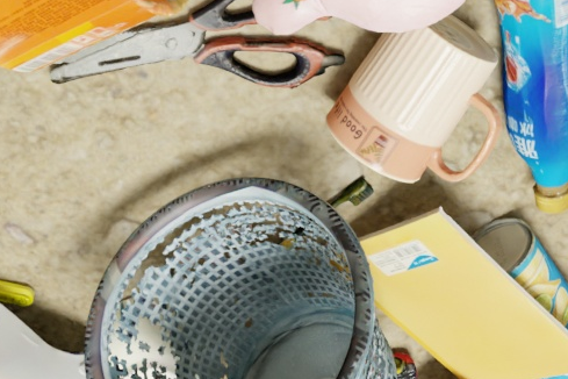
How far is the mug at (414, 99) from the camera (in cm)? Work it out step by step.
Edge pixels: (326, 120), (500, 120)
True size ≈ 12.5 cm
Size in the image = 500 - 326 = 174 px
Focal length ≈ 1070 px
Distance from the camera = focal length × true size / size in the image = 1070 × 12.5 / 174 = 76.9 cm
